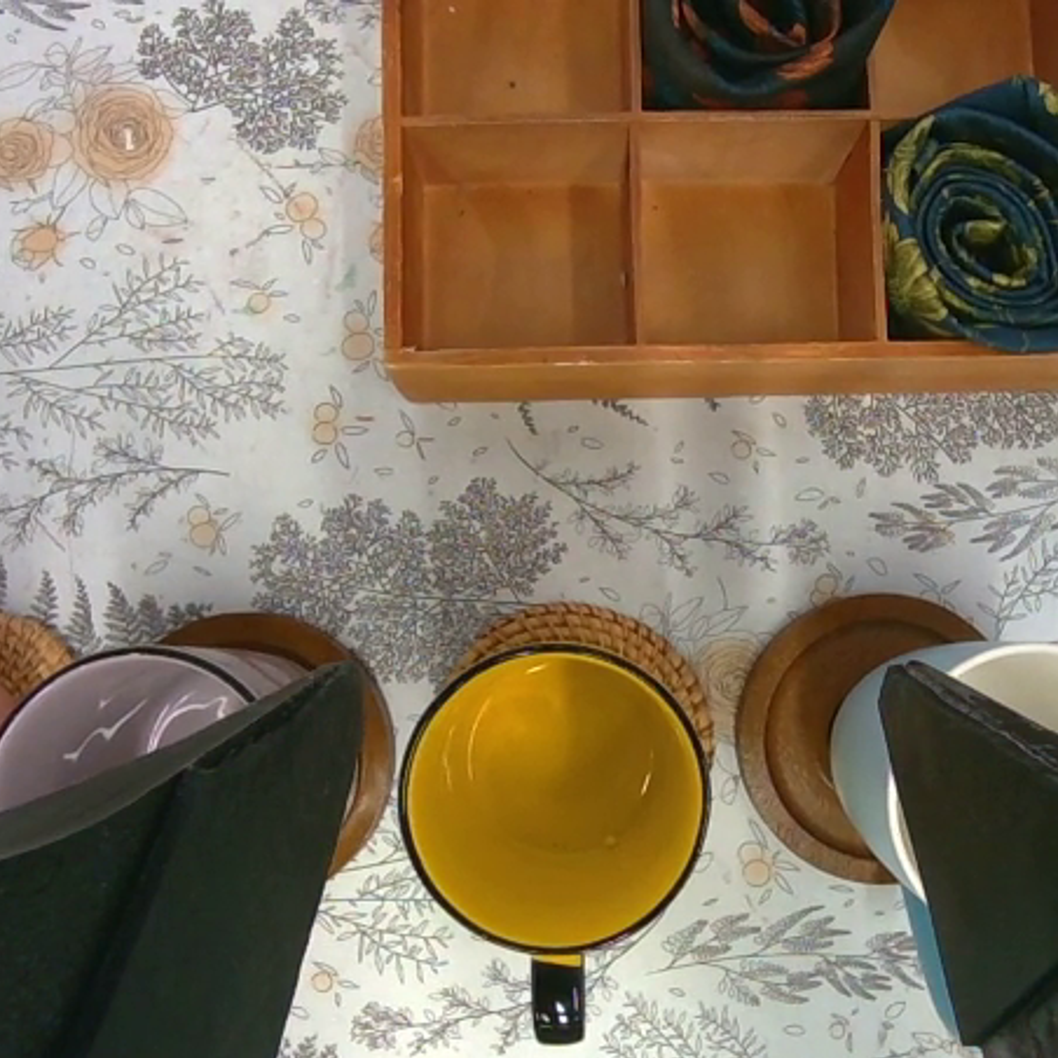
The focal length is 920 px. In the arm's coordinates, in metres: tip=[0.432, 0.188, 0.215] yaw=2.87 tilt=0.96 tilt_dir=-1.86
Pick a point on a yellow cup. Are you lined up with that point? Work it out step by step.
Yellow cup: pixel (553, 797)
Going straight down, the gripper lands at: (617, 673)
Gap right in the picture ~ -0.023 m
Gap up in the picture ~ -0.047 m
Picture right, in the arm's axes = (cos(yaw), sin(yaw)) = (cos(2.87), sin(2.87)) = (-0.963, 0.268)
Picture up, in the arm's axes = (-sin(yaw), cos(yaw)) = (-0.268, -0.963)
Move = gap right * picture right + gap up * picture up = -0.023 * (-0.963, 0.268) + (-0.047) * (-0.268, -0.963) = (0.035, 0.039) m
Target = tip + move = (0.432, 0.188) + (0.035, 0.039) = (0.467, 0.227) m
Length of the move = sqrt(0.035**2 + 0.039**2) = 0.052 m
Lined up (within 0.02 m)? 0.052 >= 0.02, so no
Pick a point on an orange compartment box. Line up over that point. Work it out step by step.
Orange compartment box: pixel (853, 237)
Going straight down, the gripper lands at: (617, 673)
Gap right in the picture ~ 0.089 m
Gap up in the picture ~ 0.160 m
Picture right, in the arm's axes = (cos(yaw), sin(yaw)) = (cos(2.87), sin(2.87)) = (-0.963, 0.268)
Picture up, in the arm's axes = (-sin(yaw), cos(yaw)) = (-0.268, -0.963)
Move = gap right * picture right + gap up * picture up = 0.089 * (-0.963, 0.268) + 0.160 * (-0.268, -0.963) = (-0.129, -0.130) m
Target = tip + move = (0.432, 0.188) + (-0.129, -0.130) = (0.303, 0.058) m
Length of the move = sqrt((-0.129)**2 + (-0.130)**2) = 0.183 m
Lined up before the move (within 0.02 m)? 0.183 >= 0.02, so no
